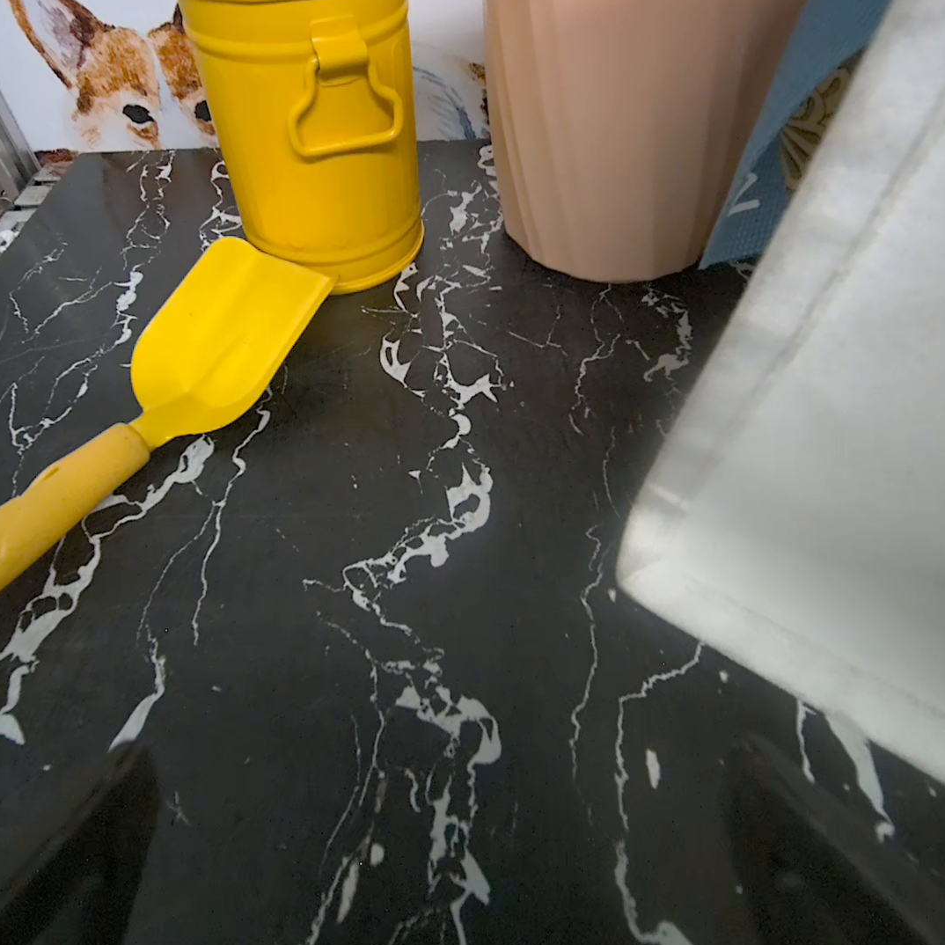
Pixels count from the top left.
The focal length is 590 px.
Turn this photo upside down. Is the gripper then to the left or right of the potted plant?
right
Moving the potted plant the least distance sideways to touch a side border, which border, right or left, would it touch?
right
